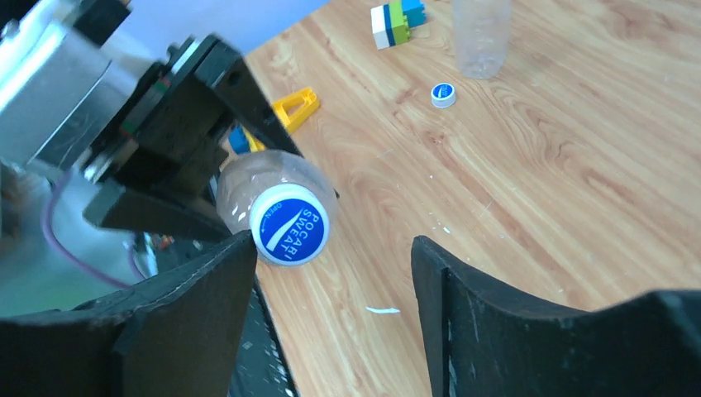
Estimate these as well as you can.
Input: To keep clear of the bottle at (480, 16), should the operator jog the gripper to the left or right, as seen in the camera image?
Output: Left
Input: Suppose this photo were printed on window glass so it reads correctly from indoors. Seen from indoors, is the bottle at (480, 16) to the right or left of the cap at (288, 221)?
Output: Right
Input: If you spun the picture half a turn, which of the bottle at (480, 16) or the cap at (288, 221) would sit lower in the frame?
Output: The bottle
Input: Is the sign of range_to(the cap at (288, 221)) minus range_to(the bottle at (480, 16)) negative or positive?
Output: Negative
